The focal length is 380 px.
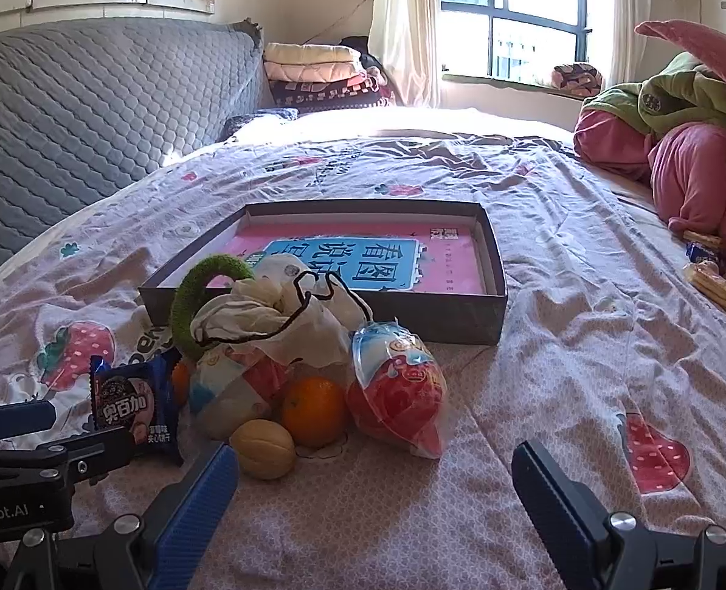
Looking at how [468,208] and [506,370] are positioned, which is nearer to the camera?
[506,370]

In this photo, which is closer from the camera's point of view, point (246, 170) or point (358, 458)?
point (358, 458)

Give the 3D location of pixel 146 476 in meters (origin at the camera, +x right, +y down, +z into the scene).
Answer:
(-0.128, 0.100, 0.171)

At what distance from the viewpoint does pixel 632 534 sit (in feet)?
0.166

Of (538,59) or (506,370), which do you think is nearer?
(506,370)

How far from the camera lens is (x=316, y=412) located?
0.623 feet

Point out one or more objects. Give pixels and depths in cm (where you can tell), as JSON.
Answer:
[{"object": "blue cookie packet", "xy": [135, 403], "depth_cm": 18.5}, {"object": "tan walnut-like ball", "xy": [263, 449], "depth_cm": 16.8}, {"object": "crumpled white cloth bag", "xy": [260, 306], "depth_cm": 19.4}, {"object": "strawberry-print quilt", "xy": [594, 373], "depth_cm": 21.9}, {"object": "green fuzzy ring", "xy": [193, 288]}, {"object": "shallow dark box", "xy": [494, 263]}]

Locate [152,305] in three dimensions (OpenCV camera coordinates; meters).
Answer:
(-0.189, 0.004, 0.298)

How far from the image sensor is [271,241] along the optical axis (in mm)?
435

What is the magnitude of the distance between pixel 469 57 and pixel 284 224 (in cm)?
341.0

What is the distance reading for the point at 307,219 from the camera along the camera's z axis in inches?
18.60

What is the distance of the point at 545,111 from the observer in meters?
2.480

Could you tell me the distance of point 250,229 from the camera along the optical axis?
47.5 cm

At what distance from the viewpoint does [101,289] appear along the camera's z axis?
1.236ft

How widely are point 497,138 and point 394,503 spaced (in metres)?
0.970

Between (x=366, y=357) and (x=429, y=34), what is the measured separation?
2.860m

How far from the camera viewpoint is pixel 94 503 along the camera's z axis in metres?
0.152

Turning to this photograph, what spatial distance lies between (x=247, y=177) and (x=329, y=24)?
2479 mm
